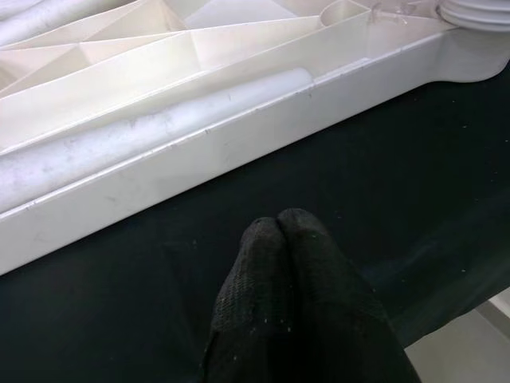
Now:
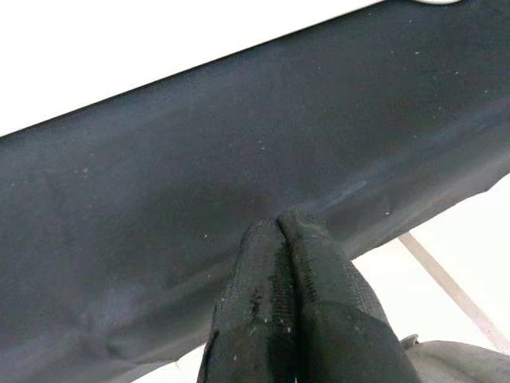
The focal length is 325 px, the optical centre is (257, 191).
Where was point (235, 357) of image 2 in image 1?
on the gripper
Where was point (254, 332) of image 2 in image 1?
on the gripper
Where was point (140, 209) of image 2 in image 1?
hidden
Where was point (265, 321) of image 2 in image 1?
on the gripper
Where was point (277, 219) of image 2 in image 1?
on the gripper
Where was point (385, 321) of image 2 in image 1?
on the gripper
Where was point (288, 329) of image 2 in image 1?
on the gripper
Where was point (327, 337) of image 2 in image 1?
on the gripper
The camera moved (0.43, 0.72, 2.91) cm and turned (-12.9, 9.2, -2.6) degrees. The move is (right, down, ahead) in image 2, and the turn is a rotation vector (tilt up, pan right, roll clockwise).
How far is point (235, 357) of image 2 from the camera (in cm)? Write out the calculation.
Same point in image 1: it moves with the camera, so can't triangulate
Depth by eye ≈ 5.2 cm
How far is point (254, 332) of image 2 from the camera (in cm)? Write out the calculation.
Same point in image 1: it moves with the camera, so can't triangulate
Depth by eye ≈ 5.3 cm
